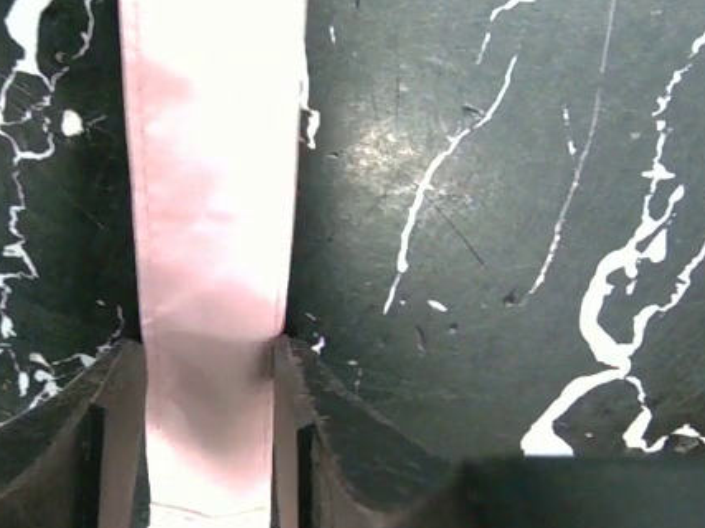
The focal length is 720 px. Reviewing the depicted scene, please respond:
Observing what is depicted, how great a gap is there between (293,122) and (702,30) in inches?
2.81

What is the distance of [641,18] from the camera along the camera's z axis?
12.9 centimetres

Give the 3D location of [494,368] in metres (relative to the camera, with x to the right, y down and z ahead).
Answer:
(0.030, 0.023, 0.160)

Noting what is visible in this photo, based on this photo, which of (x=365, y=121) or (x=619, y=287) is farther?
(x=619, y=287)

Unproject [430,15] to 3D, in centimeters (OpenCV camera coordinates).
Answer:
(1.2, -4.2, 12.3)

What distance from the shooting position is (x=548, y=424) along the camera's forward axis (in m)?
0.17

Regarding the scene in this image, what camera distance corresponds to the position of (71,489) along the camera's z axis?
0.07 m

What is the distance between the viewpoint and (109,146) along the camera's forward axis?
4.92 inches

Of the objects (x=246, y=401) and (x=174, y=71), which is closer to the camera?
(x=174, y=71)

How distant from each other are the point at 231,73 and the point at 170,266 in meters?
0.04

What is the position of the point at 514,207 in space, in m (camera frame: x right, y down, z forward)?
(0.030, -0.011, 0.142)

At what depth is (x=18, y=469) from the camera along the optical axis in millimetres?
74

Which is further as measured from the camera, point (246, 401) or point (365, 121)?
point (246, 401)

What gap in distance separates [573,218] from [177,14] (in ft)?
0.27

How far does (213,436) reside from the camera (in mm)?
154

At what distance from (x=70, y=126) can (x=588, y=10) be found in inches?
3.58

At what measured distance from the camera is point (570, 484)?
3.5 centimetres

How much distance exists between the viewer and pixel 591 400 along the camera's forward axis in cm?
16.8

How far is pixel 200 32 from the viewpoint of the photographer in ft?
0.36

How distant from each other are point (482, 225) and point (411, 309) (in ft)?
0.07

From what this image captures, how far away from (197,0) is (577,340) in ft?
0.34
